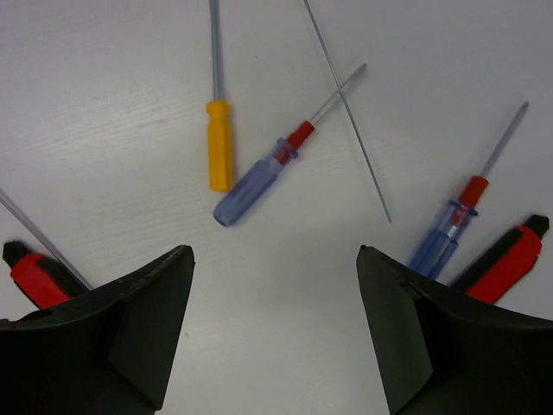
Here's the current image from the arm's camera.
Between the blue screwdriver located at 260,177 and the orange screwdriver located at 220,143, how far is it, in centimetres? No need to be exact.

roughly 4 centimetres

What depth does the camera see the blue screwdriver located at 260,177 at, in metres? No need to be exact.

roughly 0.26 metres

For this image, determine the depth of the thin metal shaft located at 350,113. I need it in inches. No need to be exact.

roughly 10 inches

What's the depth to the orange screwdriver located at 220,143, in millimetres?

roughly 253 millimetres

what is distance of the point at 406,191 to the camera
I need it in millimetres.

roughly 276 millimetres

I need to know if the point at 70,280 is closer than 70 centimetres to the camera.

yes

